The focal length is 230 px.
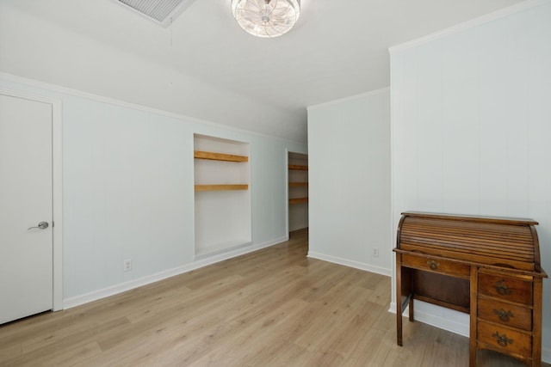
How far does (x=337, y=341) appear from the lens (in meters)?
1.83

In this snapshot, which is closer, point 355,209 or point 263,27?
point 263,27

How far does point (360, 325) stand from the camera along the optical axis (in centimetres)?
204

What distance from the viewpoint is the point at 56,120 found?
231 centimetres

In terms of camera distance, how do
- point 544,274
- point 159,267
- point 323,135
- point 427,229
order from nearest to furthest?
point 544,274, point 427,229, point 159,267, point 323,135

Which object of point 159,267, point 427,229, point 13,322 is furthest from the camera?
point 159,267

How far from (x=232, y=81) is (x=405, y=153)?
2.15 meters

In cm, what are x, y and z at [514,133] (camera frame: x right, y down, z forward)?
(178, -37, 172)

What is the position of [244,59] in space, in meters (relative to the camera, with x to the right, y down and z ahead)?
(-0.32, -1.29, 2.39)

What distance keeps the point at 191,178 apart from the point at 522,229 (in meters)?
3.48

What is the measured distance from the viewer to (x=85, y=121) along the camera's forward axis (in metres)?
2.49

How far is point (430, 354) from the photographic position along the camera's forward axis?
168 cm

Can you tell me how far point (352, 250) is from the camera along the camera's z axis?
343 cm

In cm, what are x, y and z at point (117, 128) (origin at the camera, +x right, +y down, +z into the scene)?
(-187, -65, 272)

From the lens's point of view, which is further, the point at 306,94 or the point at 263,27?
the point at 306,94

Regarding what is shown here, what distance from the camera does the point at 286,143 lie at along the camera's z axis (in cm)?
510

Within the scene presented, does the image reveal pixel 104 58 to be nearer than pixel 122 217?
Yes

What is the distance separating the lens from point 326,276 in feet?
10.2

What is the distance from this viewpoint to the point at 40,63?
2070 millimetres

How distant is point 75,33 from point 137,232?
2.11 m

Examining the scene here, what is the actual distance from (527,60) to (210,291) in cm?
355

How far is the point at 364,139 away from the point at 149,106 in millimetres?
2943

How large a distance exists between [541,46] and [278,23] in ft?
6.18
